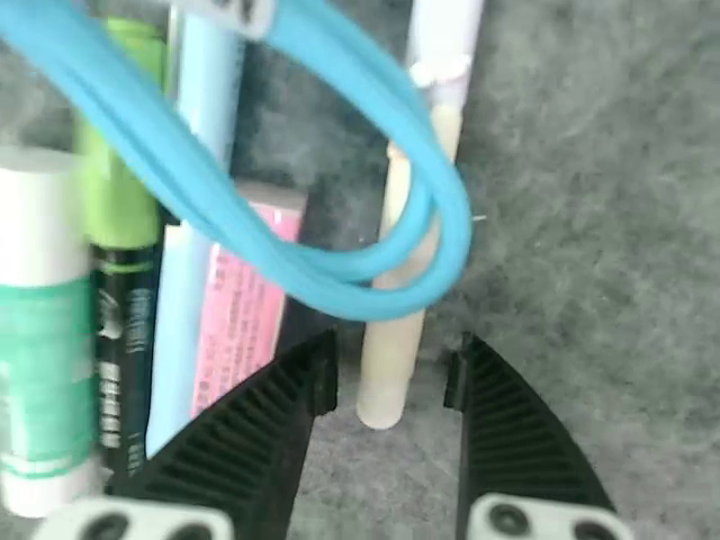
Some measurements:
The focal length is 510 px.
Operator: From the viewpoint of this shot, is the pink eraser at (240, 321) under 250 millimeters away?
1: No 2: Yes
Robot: 2
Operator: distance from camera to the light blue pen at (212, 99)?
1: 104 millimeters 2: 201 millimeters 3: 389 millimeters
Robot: 1
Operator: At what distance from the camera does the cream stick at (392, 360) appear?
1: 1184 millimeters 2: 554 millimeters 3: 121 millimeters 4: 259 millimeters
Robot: 3
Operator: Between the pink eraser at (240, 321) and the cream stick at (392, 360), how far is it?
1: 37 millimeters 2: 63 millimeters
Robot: 1
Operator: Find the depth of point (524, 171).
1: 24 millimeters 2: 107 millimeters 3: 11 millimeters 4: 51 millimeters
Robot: 2
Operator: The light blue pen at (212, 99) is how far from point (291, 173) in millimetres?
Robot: 23 millimeters
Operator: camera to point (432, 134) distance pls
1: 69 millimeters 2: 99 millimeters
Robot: 2
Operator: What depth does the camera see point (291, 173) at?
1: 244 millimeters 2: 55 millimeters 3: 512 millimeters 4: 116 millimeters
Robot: 4
